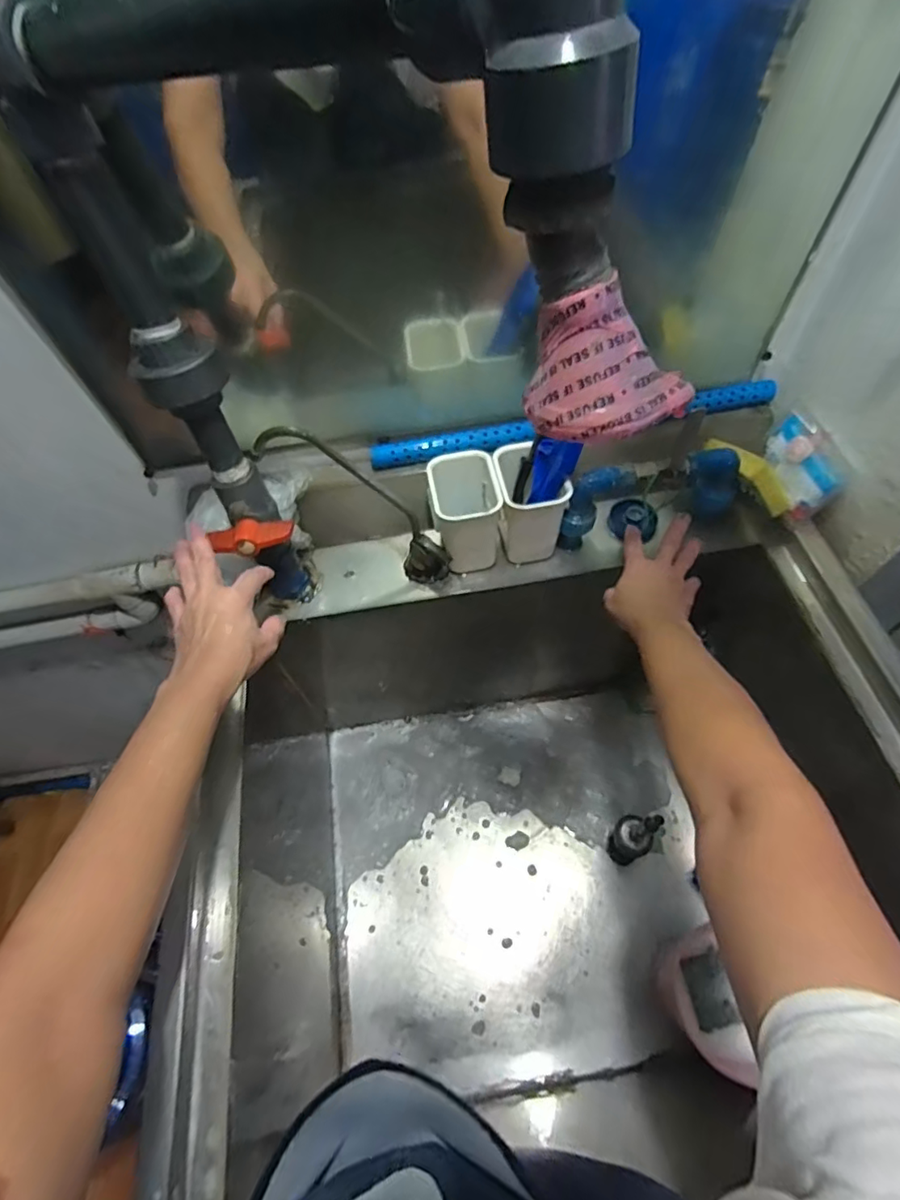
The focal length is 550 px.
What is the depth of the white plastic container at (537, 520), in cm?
63.0
